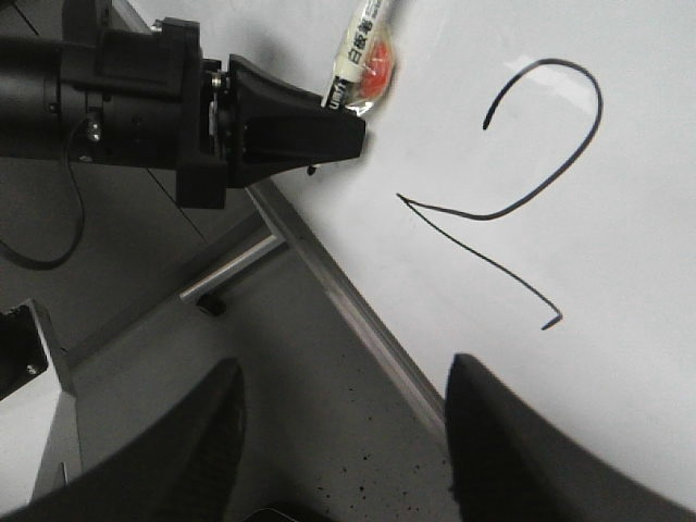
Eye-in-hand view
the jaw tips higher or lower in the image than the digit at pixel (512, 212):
Lower.
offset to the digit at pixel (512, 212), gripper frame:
3 in right, 0 in up, 5 in forward.
